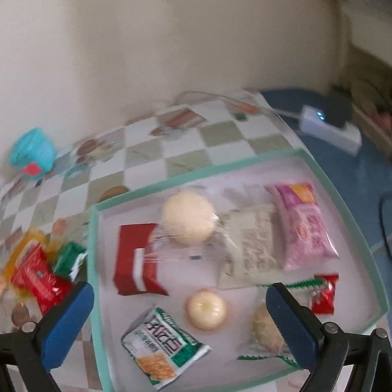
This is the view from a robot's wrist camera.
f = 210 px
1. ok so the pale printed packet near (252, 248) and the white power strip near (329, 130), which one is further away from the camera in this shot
The white power strip is the more distant one.
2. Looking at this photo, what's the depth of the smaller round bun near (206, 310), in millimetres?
Somewhere near 147 millimetres.
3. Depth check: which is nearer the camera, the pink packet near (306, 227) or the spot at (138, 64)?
Should be the pink packet near (306, 227).
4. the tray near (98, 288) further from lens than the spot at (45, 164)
No.
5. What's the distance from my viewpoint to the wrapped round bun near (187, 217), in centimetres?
It's 19.7 centimetres away.
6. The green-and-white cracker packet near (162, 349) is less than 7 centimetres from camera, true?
No.
